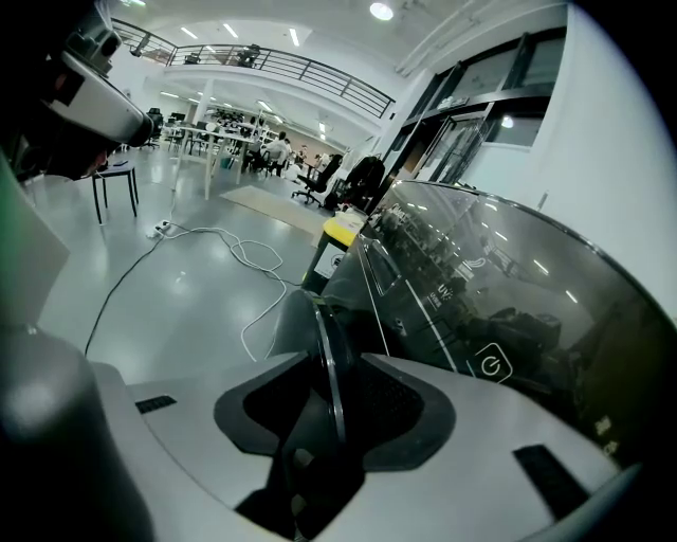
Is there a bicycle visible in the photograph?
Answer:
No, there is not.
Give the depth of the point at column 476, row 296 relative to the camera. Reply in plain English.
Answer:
Maybe 7.3cm.
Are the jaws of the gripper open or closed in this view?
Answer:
The gripper appears to be closed.
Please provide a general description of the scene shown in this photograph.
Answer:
The photograph shows a spacious indoor work area with a smooth floor, tables, chairs and a railed upper level, viewed through a wide-angle lens. A glossy dark appliance panel with a power symbol stands close to the gripper on the right, and cables lie across the floor on the left. Some people can be seen in the background.
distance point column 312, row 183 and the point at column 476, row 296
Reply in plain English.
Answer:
They're about 339.7cm apart.
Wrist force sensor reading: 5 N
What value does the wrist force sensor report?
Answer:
It reports 5 N.
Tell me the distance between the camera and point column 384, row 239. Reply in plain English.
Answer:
Somewhere near 20.0cm.
